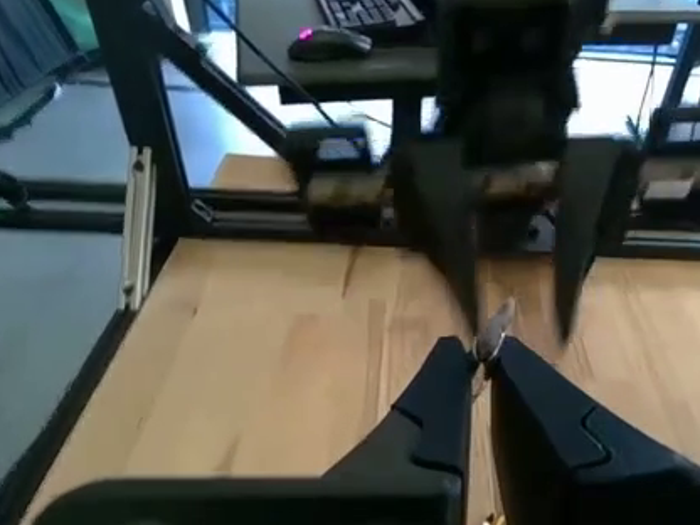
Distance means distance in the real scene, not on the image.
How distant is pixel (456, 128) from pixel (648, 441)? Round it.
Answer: Approx. 18 cm.
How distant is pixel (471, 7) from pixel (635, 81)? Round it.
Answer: Approx. 324 cm.
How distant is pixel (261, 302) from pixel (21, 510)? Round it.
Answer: Approx. 24 cm.
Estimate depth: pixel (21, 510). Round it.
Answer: Approx. 40 cm.
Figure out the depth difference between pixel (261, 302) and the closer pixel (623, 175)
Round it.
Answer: Approx. 35 cm.
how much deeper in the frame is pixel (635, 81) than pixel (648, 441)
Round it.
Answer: Approx. 281 cm.
